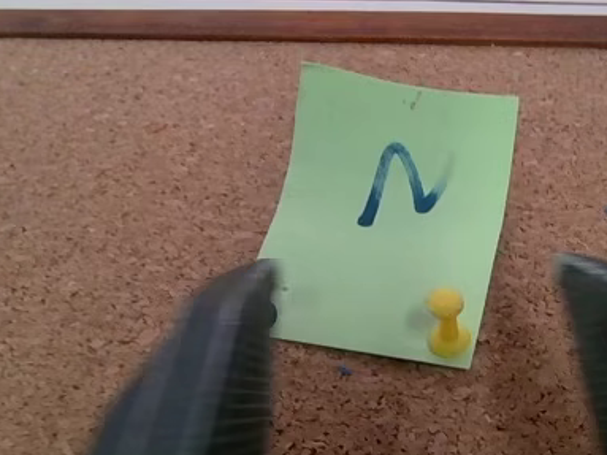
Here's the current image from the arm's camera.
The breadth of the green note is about 5.3 centimeters.
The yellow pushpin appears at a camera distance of 11.9 centimeters.
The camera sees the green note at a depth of 13.9 centimeters.
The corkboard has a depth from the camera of 16.4 centimeters.
